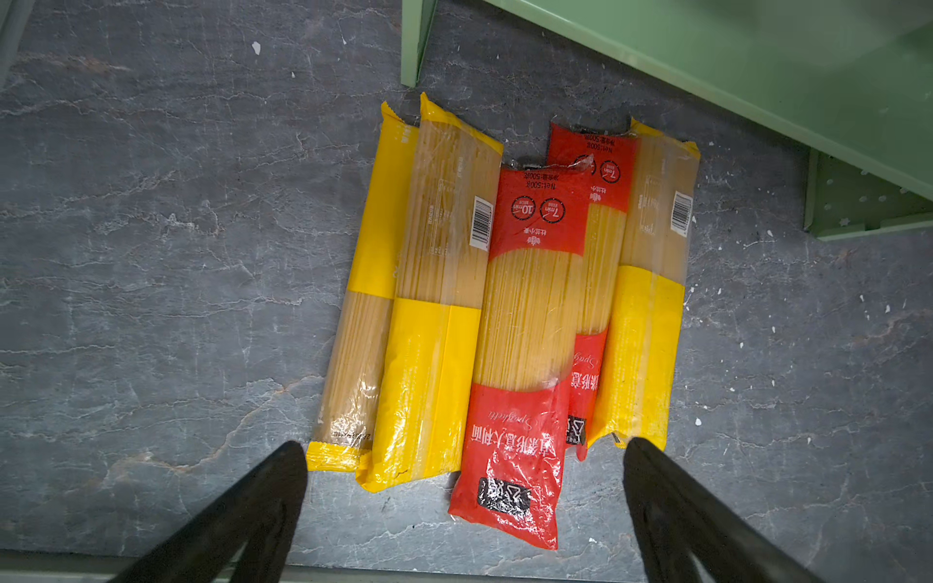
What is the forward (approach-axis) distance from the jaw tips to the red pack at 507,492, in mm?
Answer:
93 millimeters
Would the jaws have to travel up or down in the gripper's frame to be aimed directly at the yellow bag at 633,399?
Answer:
down
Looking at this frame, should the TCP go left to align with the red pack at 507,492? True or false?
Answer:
false
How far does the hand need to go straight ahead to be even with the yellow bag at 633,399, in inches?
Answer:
5.8 inches
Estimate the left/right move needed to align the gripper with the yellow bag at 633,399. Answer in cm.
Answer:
14.6 centimeters right
